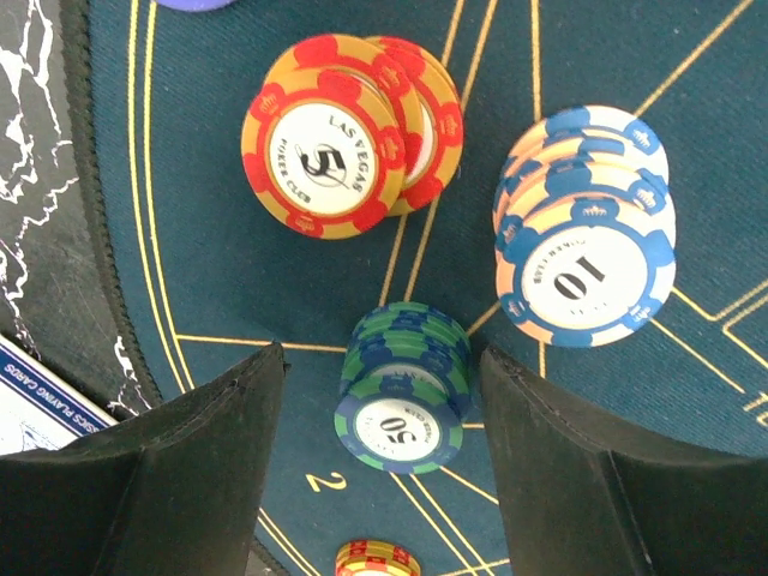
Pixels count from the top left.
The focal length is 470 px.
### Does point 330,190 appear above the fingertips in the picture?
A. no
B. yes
B

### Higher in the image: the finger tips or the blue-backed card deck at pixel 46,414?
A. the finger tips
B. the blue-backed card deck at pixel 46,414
A

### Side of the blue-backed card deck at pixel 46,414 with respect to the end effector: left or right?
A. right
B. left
B

